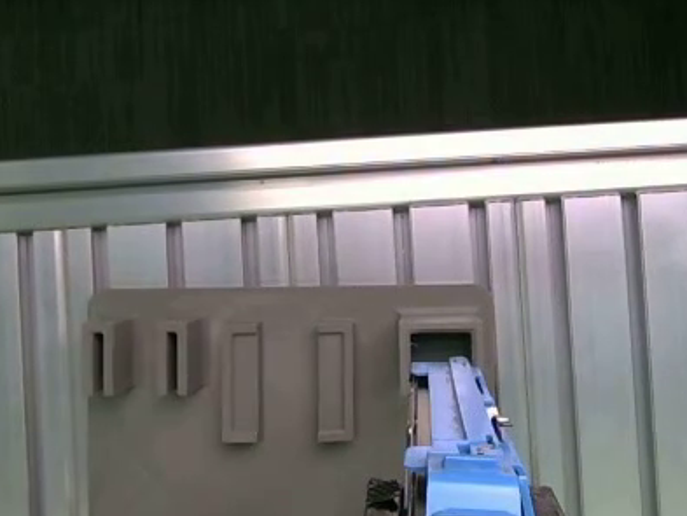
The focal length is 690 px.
Which one is more in the foreground, the surface at (193, 195) or the surface at (565, 49)?

the surface at (193, 195)

Estimate depth: the surface at (439, 42).

116.4 cm

camera to the surface at (217, 460) distance pls

36.6 cm

